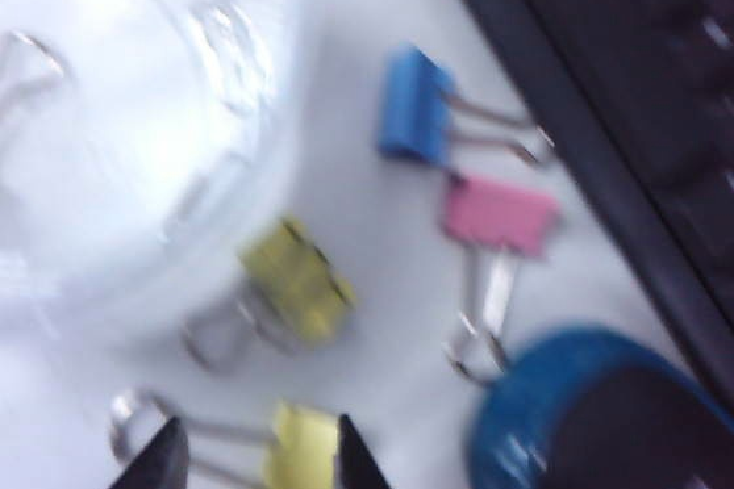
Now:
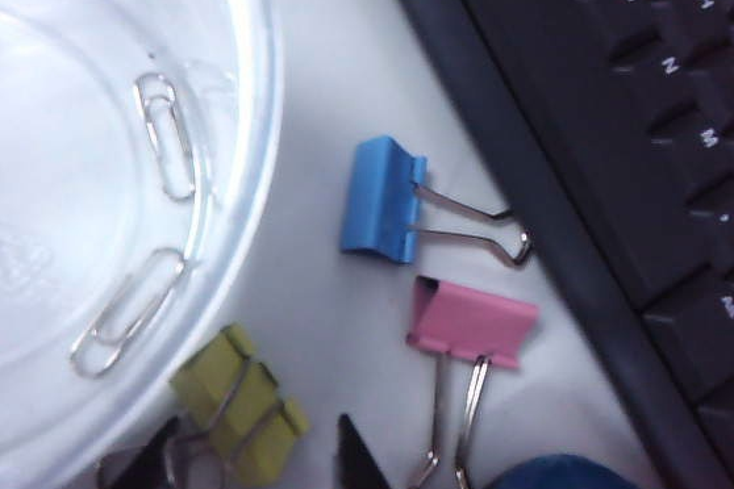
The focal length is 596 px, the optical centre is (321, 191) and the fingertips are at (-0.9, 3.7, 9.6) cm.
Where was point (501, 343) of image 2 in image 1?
[527, 233]
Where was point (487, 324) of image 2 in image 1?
[513, 216]
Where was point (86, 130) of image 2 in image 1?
[155, 53]
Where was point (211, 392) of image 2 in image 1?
[275, 266]
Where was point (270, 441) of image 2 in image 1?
[324, 305]
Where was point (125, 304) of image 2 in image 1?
[197, 196]
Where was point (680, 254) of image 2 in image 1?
[688, 140]
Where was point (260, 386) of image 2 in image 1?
[316, 263]
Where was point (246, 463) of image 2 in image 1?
[305, 321]
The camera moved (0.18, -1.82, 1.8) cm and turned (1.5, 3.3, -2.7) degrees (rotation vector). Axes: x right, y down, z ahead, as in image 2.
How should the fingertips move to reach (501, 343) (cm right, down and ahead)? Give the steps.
Match in image 1: (527, 233)
Lens distortion: small
Corrected for the turn = (527, 233) rotated by (-1.5, -3.3, 2.7) degrees = (487, 257)
Parallax in y = 257 - 343 = -86 px
Pixels from centre = 257 - 191 = 66 px
Depth = (focal length · move down - pixels from centre · move ahead) / parallax = (596 · (-1.82) - 66 · 1.8) / (-86) = (-1084.72 - 118.8) / (-86) = -1203.52 / (-86) = 14.0 cm
Right of the camera = (x - centre x) · depth / focal length = (501 - 321) · 14.0 / 596 = 4.2 cm
Down from the camera = (y - centre y) · depth / focal length = (343 - 191) · 14.0 / 596 = 3.6 cm
From the fingertips = (right, down, depth) - fingertips = (4.2, 3.6, 14.0) - (-0.9, 3.7, 9.6) = (5.1, -0.1, 4.4) cm
If I closed now, would that point be between the fingertips? no
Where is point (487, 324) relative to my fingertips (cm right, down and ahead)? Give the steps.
Match in image 1: (513, 216)
Lens distortion: small
Corrected for the turn = (513, 216) rotated by (-1.5, -3.3, 2.7) degrees = (474, 239)
Parallax in y = 239 - 324 = -85 px
Pixels from centre = 239 - 191 = 48 px
Depth = (focal length · move down - pixels from centre · move ahead) / parallax = (596 · (-1.82) - 48 · 1.8) / (-85) = (-1084.72 - 86.4) / (-85) = -1171.12 / (-85) = 13.8 cm
Right of the camera = (x - centre x) · depth / focal length = (487 - 321) · 13.8 / 596 = 3.8 cm
Down from the camera = (y - centre y) · depth / focal length = (324 - 191) · 13.8 / 596 = 3.1 cm
From the fingertips = (right, down, depth) - fingertips = (3.8, 3.1, 13.8) - (-0.9, 3.7, 9.6) = (4.7, -0.6, 4.2) cm
If I closed now, would that point be between the fingertips? no
